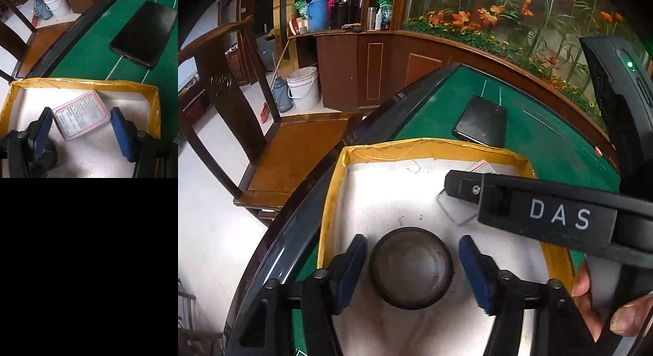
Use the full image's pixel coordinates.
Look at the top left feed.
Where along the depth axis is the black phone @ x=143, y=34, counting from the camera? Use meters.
Roughly 0.166 meters.
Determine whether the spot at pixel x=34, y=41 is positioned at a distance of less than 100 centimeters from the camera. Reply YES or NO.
YES.
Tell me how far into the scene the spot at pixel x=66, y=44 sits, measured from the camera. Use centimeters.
About 20.3 centimeters.
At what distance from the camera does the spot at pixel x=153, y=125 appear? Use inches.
The camera is 3.8 inches from the spot at pixel x=153, y=125.
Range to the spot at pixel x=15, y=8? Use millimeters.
Somewhere near 528 millimeters.
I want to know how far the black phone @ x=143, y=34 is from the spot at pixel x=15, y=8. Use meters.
It's about 0.735 meters.
